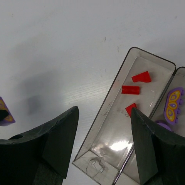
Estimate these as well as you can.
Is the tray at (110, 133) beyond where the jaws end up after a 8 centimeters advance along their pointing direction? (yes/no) no
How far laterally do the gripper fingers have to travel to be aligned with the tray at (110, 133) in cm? right 0.8 centimeters
